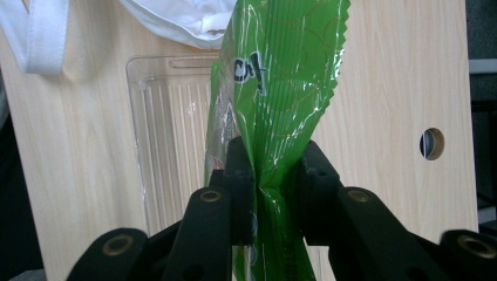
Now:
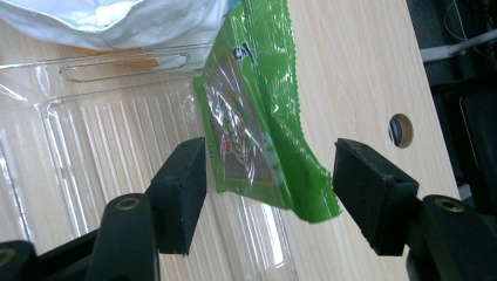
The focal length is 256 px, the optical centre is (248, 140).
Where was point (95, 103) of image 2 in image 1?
[179, 83]
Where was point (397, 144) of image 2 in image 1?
[426, 156]
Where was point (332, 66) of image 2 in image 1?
[378, 75]
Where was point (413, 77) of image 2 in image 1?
[455, 95]
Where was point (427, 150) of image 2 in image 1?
[454, 166]
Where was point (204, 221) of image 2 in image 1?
hidden
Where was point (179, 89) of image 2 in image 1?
hidden
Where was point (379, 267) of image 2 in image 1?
hidden
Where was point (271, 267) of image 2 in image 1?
hidden
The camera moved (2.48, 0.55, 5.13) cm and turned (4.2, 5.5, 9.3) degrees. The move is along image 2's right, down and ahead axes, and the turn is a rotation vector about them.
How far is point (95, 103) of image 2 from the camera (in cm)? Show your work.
In image 1: (179, 83)
Lens distortion: small
Without the rotation = (179, 83) rotated by (-4.2, -5.5, -9.3) degrees = (146, 115)
Shift in x = 146 - 95 = 51 px
Pixels from centre = 146 - 248 = -102 px
Depth = (focal length * move right - pixels from centre * move ahead) / shift = (256 * 2.48 - (-102) * 5.13) / 51 = (634.88 - (-523.26)) / 51 = 1158.14 / 51 = 22.7 cm
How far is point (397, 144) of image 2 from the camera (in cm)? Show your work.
In image 1: (426, 156)
Lens distortion: small
Without the rotation = (426, 156) rotated by (-4.2, -5.5, -9.3) degrees = (394, 148)
Shift in y = 148 - 144 = 4 px, too small to triangulate
Depth ~ 35.4 cm
